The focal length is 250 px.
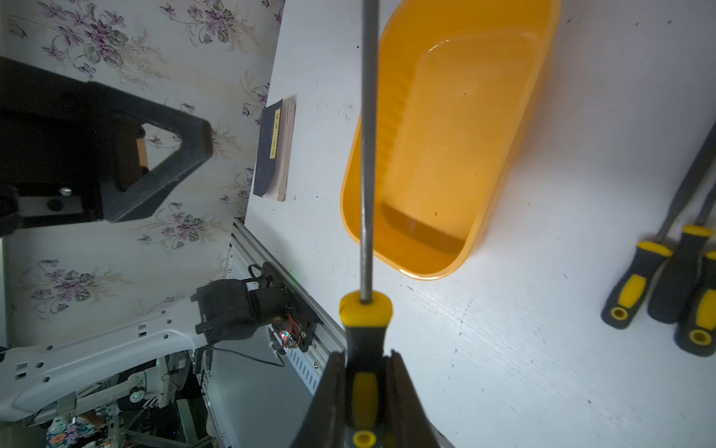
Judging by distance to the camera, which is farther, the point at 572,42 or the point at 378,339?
the point at 572,42

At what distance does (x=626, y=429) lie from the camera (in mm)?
181

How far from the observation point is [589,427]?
0.195 m

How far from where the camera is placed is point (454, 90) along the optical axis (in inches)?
10.65

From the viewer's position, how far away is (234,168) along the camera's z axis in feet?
2.074

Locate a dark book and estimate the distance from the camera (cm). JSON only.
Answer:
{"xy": [273, 151], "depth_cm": 49.7}

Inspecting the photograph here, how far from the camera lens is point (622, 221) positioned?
0.185 meters

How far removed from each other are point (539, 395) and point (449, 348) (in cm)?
8.0

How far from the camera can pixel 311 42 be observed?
456 millimetres

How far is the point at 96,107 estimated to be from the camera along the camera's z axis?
12.6 centimetres

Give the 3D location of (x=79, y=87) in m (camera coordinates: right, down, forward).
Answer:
(-0.140, -0.063, 0.126)

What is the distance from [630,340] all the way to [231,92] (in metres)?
0.719

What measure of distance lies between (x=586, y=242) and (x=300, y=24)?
547mm

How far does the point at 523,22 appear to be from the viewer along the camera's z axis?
0.223m

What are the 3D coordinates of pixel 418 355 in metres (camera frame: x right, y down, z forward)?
(0.071, 0.145, 0.294)

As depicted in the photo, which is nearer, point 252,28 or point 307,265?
point 307,265

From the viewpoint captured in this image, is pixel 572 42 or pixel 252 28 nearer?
pixel 572 42

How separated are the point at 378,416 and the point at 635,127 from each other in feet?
0.831
